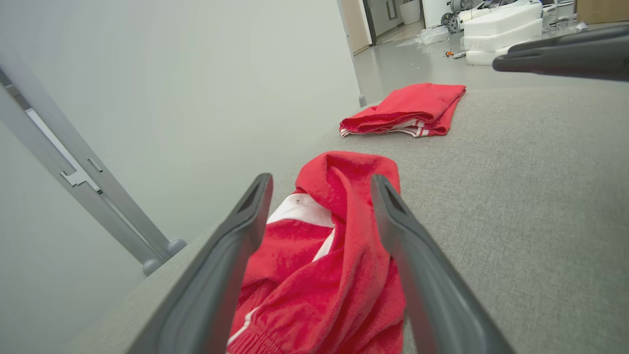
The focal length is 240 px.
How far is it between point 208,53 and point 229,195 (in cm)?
39.7

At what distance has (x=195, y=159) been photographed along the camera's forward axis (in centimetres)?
63.7

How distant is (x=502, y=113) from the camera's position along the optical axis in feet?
1.165

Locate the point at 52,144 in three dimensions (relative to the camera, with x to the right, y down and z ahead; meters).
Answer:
(-0.505, -0.047, 0.441)

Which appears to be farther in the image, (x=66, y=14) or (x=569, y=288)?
(x=66, y=14)

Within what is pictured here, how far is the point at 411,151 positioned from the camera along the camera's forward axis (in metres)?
0.340

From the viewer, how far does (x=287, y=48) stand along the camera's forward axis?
813 mm

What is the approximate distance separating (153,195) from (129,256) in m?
0.151

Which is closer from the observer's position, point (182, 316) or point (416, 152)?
point (182, 316)

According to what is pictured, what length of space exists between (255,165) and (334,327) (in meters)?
0.687

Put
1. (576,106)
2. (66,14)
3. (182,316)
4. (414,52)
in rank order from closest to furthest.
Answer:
(182,316), (576,106), (66,14), (414,52)

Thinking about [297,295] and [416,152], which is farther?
[416,152]

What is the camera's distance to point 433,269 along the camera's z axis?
6.4cm

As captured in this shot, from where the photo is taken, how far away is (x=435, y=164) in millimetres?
296

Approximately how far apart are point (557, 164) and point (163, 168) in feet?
2.346

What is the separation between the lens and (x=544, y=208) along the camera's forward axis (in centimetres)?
20.6

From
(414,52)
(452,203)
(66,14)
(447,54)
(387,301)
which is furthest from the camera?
(414,52)

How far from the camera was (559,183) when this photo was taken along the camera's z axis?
223mm

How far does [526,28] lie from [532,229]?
2.003 m

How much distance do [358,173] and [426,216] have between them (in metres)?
0.091

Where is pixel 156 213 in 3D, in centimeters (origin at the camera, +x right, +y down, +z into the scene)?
(-38.8, 11.1, 58.5)

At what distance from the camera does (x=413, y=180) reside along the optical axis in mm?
283

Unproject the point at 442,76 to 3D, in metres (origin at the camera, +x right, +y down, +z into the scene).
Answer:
(0.924, -0.660, 1.706)
